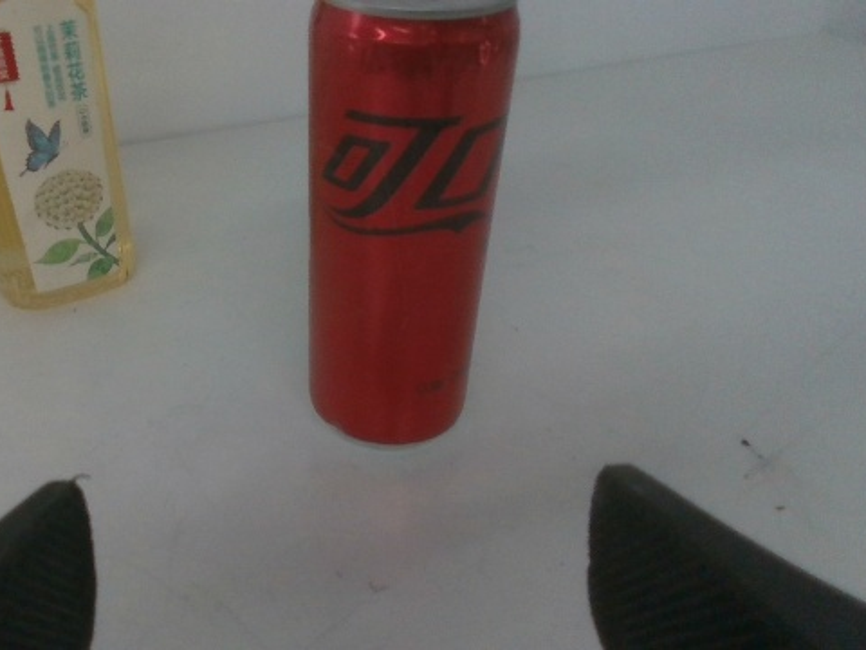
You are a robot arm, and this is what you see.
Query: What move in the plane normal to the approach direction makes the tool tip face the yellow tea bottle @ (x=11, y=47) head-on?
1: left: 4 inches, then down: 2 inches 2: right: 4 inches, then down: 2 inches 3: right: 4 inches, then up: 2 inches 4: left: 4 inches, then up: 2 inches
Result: 4
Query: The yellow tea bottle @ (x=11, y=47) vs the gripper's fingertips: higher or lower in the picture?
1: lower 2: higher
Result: 2
